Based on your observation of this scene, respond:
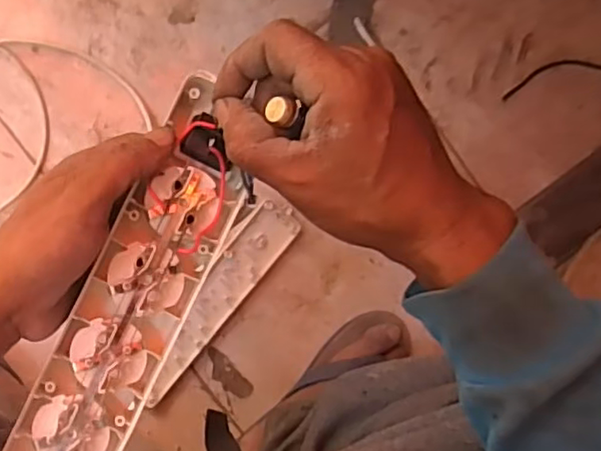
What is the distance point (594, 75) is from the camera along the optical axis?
2.830 ft

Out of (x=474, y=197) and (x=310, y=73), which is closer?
(x=310, y=73)

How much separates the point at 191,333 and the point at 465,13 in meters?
0.497

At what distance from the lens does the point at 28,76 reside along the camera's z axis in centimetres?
63.7

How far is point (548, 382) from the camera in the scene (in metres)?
0.293

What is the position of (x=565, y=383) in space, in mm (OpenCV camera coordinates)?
(107, 68, 292)

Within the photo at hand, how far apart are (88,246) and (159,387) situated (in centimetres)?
44.4

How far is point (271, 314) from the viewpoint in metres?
0.731

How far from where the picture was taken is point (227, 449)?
1.515 feet

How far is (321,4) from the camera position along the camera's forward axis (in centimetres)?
75.8

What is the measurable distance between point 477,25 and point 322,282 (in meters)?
0.356

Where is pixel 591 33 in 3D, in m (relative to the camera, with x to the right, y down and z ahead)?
(0.331, -0.226, 0.867)

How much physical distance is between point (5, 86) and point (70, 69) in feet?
0.242

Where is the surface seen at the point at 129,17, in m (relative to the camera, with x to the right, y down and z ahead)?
(-0.194, -0.233, 0.679)

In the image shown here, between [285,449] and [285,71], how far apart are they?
43.9 cm

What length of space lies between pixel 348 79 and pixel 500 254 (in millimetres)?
101

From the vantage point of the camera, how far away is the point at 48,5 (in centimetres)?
64.5

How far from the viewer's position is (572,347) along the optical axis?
29.2cm

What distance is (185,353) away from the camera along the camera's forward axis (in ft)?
2.239
